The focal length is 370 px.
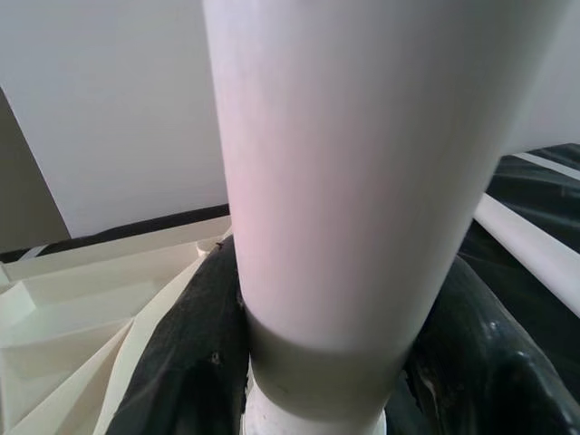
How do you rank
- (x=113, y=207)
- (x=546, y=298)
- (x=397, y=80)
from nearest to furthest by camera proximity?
1. (x=397, y=80)
2. (x=546, y=298)
3. (x=113, y=207)

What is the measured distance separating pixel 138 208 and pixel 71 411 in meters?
0.28

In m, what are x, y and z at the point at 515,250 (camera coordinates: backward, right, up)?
(-0.441, 0.275, -0.046)

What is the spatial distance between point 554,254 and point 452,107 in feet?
1.50

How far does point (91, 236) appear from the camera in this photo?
53.5 centimetres

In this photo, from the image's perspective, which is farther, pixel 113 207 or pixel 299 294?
pixel 113 207

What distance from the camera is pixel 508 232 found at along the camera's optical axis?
0.48 metres

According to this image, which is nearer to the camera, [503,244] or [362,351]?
[362,351]

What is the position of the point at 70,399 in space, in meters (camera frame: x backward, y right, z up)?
(-0.309, -0.185, -0.158)

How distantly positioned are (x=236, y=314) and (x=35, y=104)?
1.808 ft

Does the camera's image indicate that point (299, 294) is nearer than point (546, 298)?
Yes

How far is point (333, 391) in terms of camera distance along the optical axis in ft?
0.22

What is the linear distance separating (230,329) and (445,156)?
0.140 ft

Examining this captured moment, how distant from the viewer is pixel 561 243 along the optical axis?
451 millimetres

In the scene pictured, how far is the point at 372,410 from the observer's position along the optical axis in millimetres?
76

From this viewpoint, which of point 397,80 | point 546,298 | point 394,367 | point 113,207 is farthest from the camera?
point 113,207

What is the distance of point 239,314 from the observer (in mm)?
65

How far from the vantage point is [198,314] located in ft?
0.20

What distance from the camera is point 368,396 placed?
0.07m

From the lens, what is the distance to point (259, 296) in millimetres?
61

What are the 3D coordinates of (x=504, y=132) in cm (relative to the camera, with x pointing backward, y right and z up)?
(-5.4, 3.2, 1.2)

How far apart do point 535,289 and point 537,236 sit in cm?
10.3

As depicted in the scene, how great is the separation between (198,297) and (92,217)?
21.09 inches
